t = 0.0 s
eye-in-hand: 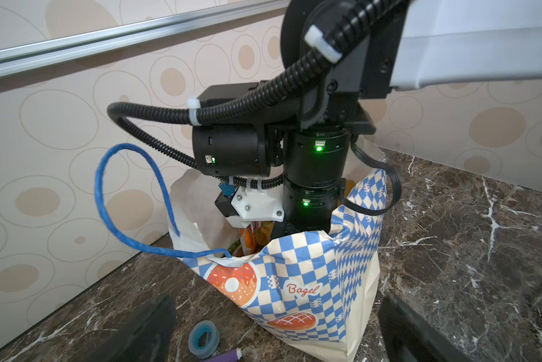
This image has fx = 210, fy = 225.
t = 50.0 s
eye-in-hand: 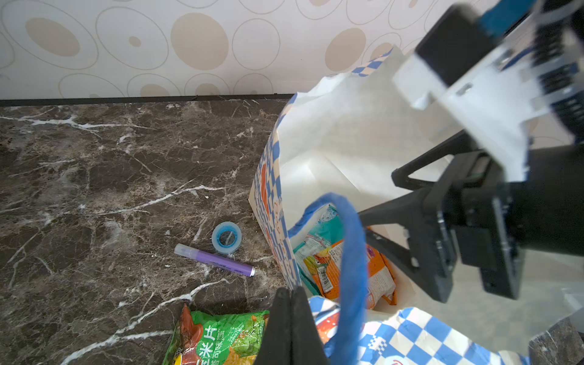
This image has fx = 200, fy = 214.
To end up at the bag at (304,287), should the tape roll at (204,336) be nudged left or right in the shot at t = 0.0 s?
right
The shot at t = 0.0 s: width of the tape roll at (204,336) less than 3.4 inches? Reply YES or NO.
YES
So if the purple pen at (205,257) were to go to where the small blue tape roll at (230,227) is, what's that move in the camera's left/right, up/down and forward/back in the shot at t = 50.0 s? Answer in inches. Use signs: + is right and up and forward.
(1.3, 1.6, 0.9)
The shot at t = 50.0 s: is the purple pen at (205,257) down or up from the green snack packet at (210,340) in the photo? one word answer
up
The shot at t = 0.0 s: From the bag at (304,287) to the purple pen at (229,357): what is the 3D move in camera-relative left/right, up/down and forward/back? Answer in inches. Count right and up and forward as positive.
(-4.0, -6.9, 5.8)
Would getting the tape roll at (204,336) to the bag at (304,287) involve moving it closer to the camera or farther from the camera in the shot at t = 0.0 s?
closer
